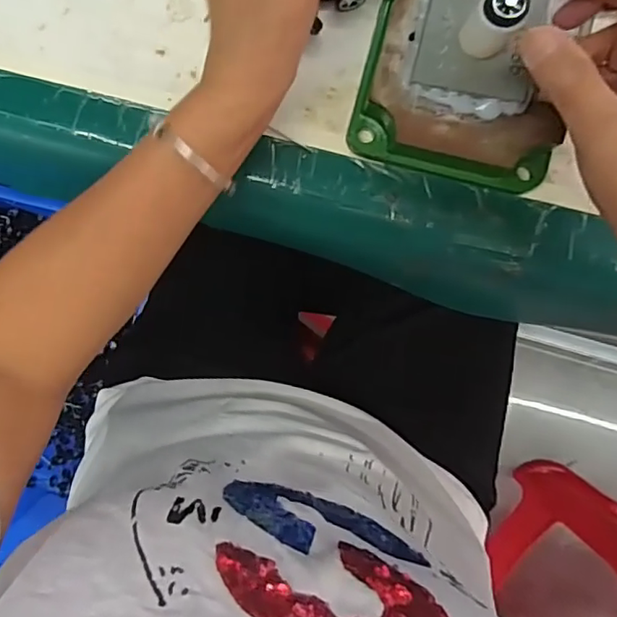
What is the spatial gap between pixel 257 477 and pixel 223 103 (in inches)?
8.41

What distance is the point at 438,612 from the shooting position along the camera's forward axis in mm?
258

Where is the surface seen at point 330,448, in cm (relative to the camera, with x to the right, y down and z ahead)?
(0.9, 9.4, 40.5)

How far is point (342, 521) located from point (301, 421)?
4.79 inches

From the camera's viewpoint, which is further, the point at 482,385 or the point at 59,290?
the point at 482,385

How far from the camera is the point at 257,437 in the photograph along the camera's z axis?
399 millimetres

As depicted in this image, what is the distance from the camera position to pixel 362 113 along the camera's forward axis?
0.34 metres

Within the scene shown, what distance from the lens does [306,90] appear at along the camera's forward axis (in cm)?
35.2

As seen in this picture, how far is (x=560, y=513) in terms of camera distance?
1.06m

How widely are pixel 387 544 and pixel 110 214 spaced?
0.22m

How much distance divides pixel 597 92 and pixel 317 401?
301 millimetres

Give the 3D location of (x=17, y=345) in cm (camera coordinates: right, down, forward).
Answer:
(-14.7, 1.8, 25.2)

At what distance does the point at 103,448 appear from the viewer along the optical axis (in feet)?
1.38

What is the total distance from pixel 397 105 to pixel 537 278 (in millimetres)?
146

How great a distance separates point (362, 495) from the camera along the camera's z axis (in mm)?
362

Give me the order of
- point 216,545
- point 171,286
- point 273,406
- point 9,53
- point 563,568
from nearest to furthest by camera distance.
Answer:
point 216,545, point 9,53, point 273,406, point 171,286, point 563,568

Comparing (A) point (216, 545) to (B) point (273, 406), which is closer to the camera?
(A) point (216, 545)

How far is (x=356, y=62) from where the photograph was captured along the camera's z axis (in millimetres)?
353

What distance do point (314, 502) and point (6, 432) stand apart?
171 mm

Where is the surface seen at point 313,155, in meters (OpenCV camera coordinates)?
(0.000, -0.101, 0.352)

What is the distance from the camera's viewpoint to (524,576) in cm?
122.3

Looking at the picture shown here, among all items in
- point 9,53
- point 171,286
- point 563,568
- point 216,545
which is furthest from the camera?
point 563,568

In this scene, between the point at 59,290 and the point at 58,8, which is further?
the point at 58,8
